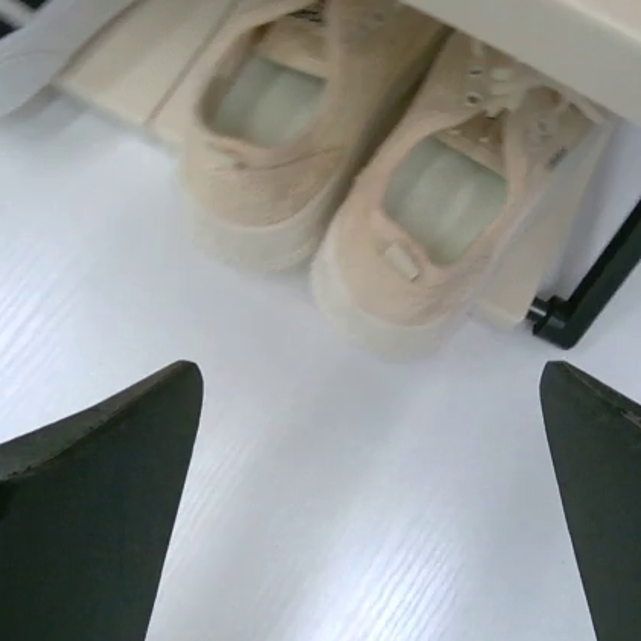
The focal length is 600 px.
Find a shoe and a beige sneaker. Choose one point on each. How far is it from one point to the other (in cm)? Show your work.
Shoe: pixel (0, 0), depth ≈ 26.3 cm
Beige sneaker: pixel (454, 181), depth ≈ 27.6 cm
Difference in the image plane ≈ 21.9 cm
Depth difference = 27.6 - 26.3 = 1.3 cm
Straight-line distance = sqrt(difference in the image plane^2 + depth difference^2) = sqrt(21.9^2 + 1.3^2) = 21.9 cm
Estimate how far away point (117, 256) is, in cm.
32.9
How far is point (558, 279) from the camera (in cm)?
35.1
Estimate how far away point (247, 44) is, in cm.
27.2
